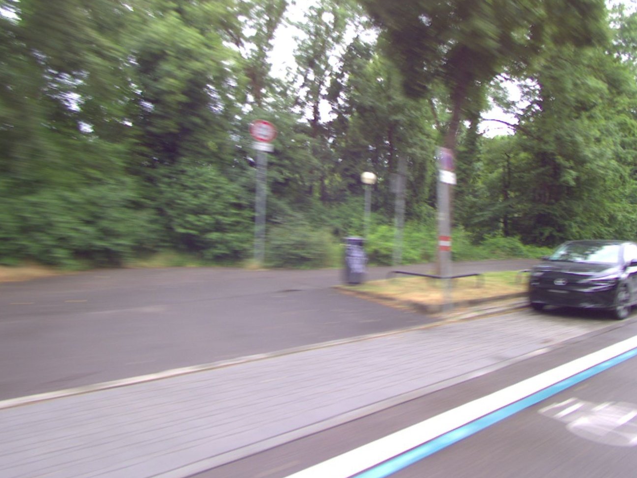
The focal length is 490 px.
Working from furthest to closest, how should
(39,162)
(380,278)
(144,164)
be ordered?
(144,164), (39,162), (380,278)

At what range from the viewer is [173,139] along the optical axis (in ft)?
63.6

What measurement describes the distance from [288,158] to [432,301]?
48.4 ft

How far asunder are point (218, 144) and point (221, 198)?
224cm

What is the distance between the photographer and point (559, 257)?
1021 centimetres

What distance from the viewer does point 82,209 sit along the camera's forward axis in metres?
13.4

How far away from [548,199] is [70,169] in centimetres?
2473

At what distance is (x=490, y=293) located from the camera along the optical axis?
1044 centimetres

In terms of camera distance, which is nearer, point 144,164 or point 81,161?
point 81,161

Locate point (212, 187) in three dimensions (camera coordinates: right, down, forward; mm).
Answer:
(-4070, -1900, 18589)

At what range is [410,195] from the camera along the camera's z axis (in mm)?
37952

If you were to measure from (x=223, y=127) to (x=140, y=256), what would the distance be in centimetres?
610

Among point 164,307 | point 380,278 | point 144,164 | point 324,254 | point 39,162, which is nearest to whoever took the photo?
point 164,307

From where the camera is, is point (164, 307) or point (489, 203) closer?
point (164, 307)

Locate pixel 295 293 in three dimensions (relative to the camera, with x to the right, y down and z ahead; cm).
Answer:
(-47, 106, 997)

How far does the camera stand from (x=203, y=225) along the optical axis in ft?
58.4

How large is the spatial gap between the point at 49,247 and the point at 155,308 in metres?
5.88

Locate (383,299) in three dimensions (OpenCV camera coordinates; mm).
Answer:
(1302, 1174, 9870)

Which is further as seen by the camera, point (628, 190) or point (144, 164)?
point (628, 190)

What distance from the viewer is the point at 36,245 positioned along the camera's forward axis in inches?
448

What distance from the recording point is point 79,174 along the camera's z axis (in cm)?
1443

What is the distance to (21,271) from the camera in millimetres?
10845

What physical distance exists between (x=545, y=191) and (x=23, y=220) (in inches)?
1043
